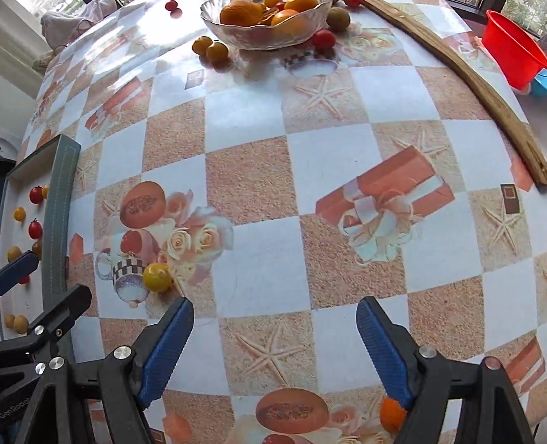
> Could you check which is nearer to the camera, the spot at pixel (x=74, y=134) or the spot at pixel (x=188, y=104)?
The spot at pixel (x=188, y=104)
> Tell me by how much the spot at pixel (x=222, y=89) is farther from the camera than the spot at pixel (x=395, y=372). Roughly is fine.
14 cm
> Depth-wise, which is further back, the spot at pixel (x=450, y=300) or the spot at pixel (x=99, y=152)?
The spot at pixel (x=99, y=152)
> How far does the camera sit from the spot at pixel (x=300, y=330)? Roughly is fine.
16 cm
